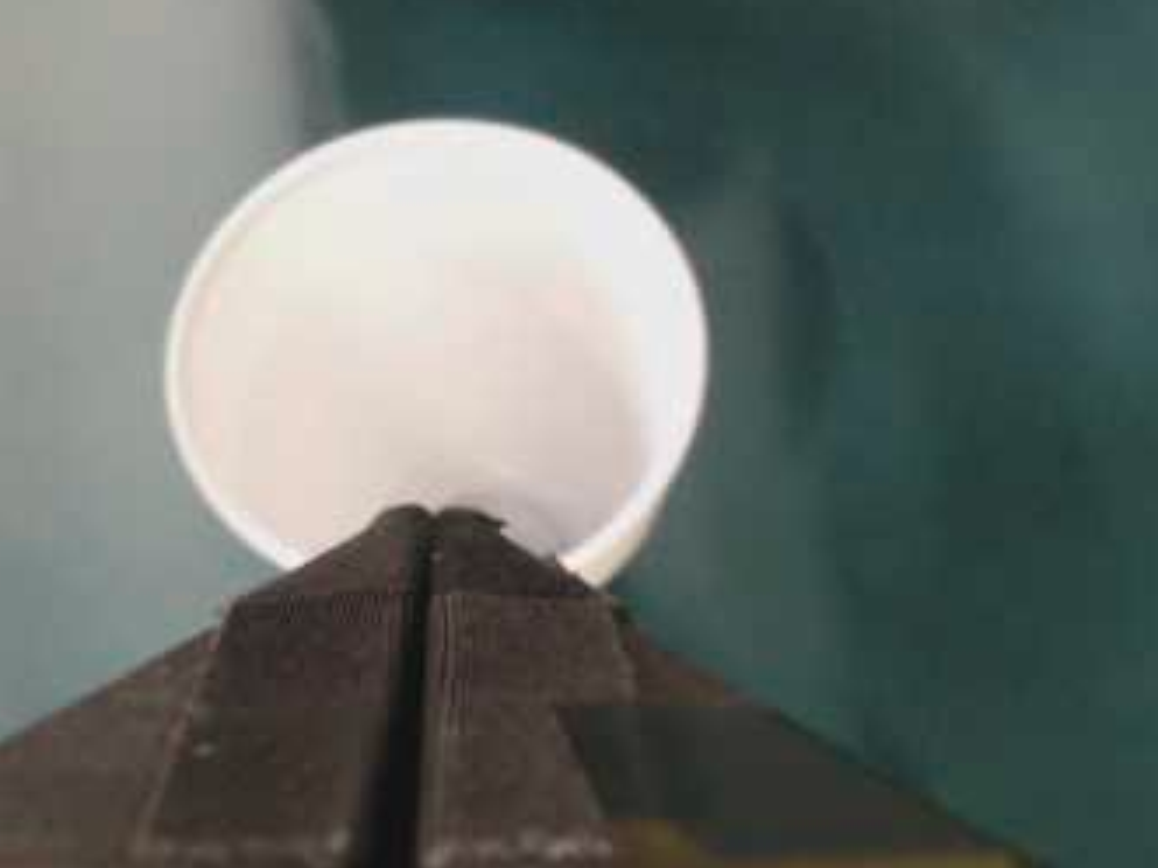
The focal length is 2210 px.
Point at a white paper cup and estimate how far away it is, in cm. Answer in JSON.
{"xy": [432, 341], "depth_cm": 36.9}
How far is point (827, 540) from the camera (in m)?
0.374
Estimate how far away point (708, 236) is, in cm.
40.2
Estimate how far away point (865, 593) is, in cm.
36.9
